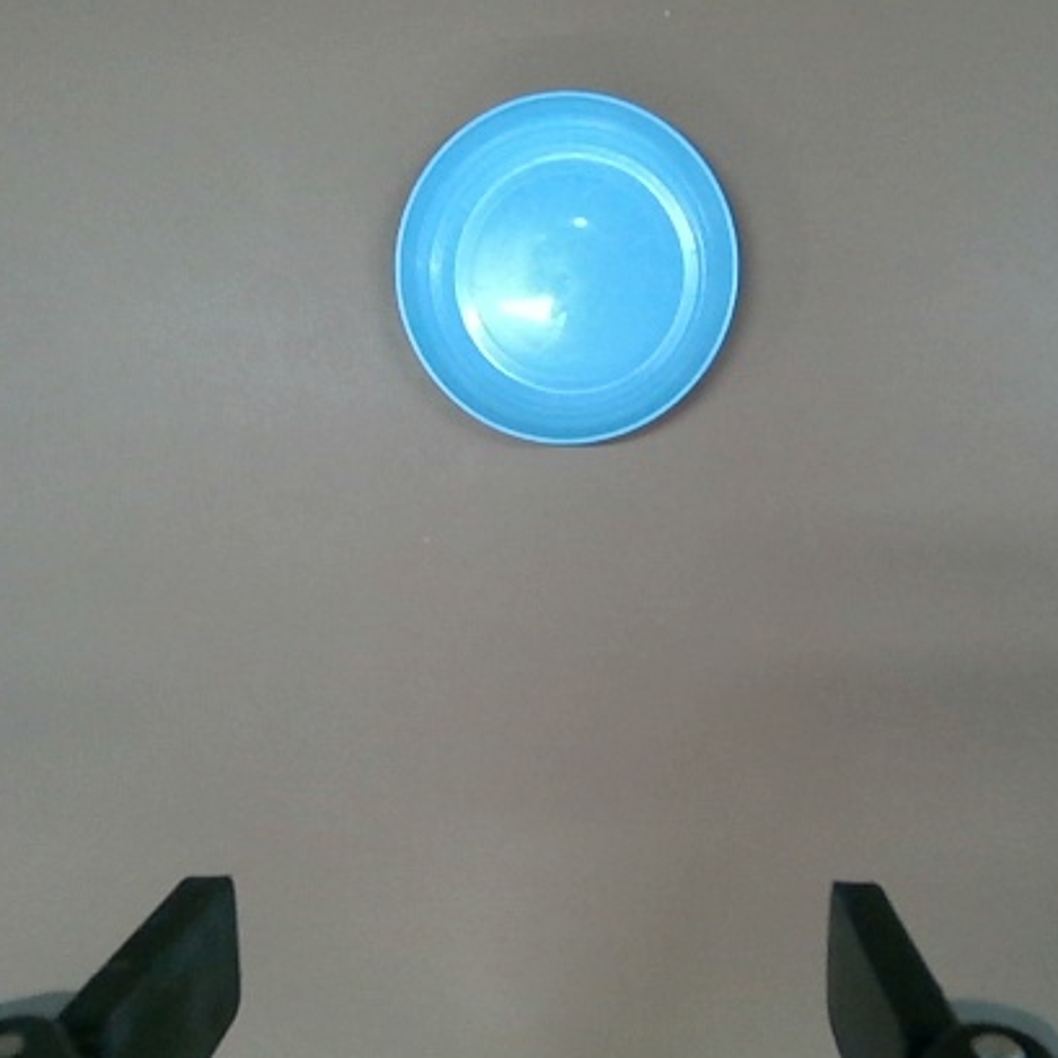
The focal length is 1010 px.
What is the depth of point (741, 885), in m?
0.652
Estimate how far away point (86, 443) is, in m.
0.633
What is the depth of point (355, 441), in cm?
62.4
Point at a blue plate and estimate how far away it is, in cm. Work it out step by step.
Pixel: (567, 239)
Endpoints: (567, 94), (567, 443)
Size in the image = 443 - 94 = 349 px
Physical size ≈ 19.9 cm
Distance = focal length * physical size / size in the image = 1010 * 19.9 / 349 = 57.6 cm
